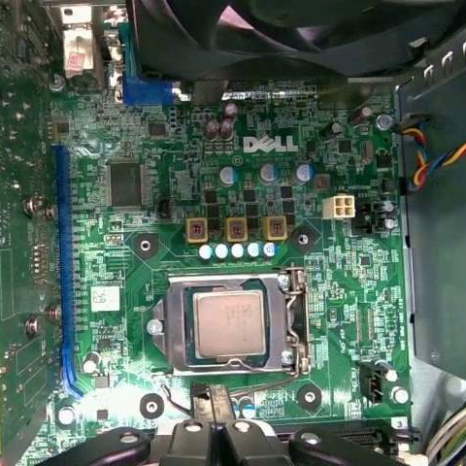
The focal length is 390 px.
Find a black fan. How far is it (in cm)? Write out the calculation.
Location: (188, 39)
Edge pixels: (136, 40), (443, 40)
Apparent span = 443 - 136 = 307 px
True span ~ 9.2 cm
Distance from the camera = focal length * true span / apparent span = 390 * 9.2 / 307 = 11.7 cm
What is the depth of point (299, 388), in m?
0.182
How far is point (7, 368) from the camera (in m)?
0.112
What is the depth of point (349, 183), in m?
0.187
